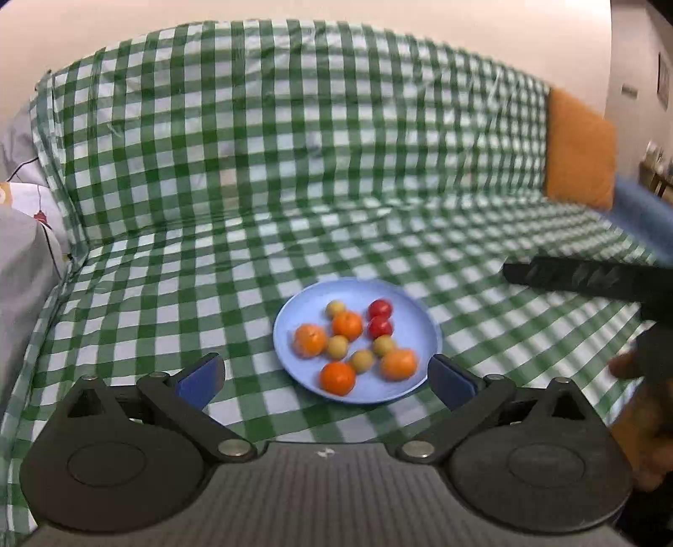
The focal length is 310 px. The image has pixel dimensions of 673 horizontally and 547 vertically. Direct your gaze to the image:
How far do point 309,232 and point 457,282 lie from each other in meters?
0.287

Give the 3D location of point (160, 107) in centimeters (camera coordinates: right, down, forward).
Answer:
(-32.9, -33.6, 47.5)

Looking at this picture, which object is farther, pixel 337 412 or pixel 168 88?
pixel 168 88

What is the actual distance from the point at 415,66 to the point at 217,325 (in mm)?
726

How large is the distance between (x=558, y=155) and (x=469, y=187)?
1.553ft

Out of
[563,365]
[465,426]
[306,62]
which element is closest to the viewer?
[465,426]

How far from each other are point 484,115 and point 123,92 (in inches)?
35.88

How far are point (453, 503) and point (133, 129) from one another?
666mm

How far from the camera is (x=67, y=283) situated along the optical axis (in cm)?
42.3

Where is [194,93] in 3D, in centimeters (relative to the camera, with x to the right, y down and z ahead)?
(-26.4, -36.7, 49.2)

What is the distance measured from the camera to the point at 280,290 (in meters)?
0.458

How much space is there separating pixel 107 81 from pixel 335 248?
58.0 centimetres

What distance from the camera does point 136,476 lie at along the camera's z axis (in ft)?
0.141

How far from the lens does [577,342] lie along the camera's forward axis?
0.369 m

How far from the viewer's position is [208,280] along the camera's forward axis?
466 mm

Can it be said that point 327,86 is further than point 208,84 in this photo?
Yes

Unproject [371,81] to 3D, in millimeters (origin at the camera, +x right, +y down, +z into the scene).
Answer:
(96, -453, 602)

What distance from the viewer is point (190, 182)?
1.840 ft

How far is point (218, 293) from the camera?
44.5 centimetres

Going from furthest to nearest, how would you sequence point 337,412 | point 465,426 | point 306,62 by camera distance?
point 306,62 > point 337,412 > point 465,426

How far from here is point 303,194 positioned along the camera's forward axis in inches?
26.17

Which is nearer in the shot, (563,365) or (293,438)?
(293,438)

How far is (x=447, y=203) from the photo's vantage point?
2.347 feet
